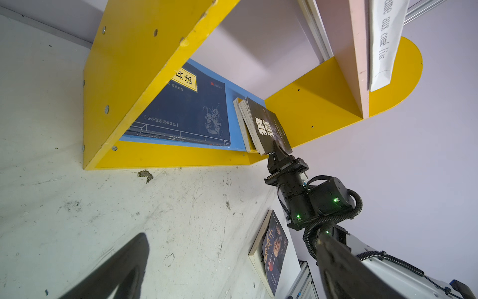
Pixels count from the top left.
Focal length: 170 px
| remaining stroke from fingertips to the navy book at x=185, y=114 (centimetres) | 20.2 |
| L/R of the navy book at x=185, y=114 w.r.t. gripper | left |
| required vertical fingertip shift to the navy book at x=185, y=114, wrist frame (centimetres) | up by 1.1 |
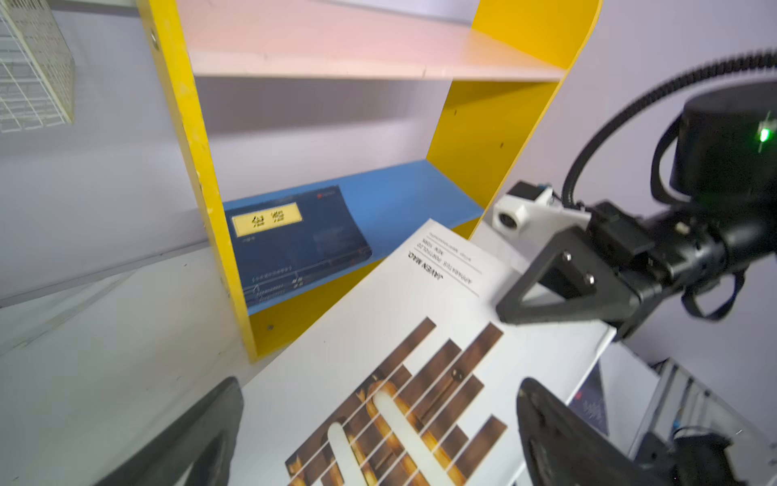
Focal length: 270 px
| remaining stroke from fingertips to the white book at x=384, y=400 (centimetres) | 6.0 |
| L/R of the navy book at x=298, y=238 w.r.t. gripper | left |
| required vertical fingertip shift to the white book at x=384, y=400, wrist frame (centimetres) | down by 8.9 |
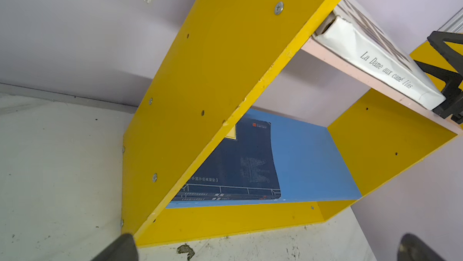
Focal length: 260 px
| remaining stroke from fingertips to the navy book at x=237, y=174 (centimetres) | 25.0 |
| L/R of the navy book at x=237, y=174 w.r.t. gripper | left |
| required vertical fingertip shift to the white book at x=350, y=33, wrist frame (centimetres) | up by 4.1 |
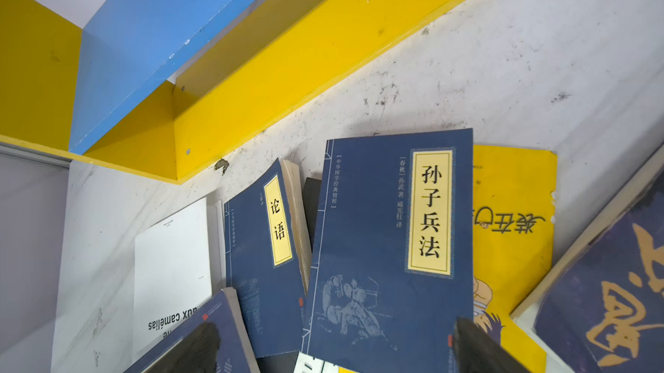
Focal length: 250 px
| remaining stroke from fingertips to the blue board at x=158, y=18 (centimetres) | 23.8 |
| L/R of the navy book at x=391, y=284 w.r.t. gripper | right |
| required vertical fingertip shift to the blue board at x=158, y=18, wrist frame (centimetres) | up by 12.2 |
